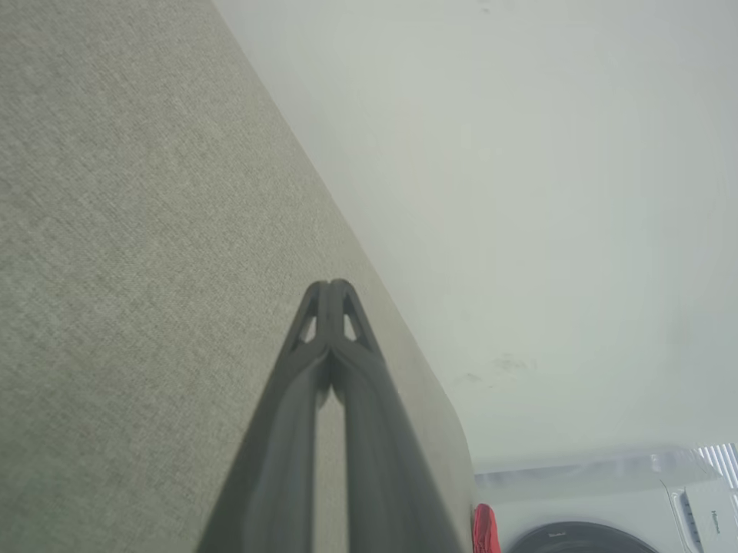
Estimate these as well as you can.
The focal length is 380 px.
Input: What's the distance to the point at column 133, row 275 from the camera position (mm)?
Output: It's 163 mm away.
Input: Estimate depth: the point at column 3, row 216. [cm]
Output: That's 12.4 cm.
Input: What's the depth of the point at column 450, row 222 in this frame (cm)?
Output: Its depth is about 69.4 cm.
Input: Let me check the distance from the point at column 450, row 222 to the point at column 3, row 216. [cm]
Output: Somewhere around 64.1 cm.
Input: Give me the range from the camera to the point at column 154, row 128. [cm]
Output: Approximately 19.5 cm.
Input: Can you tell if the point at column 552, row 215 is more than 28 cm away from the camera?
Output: yes
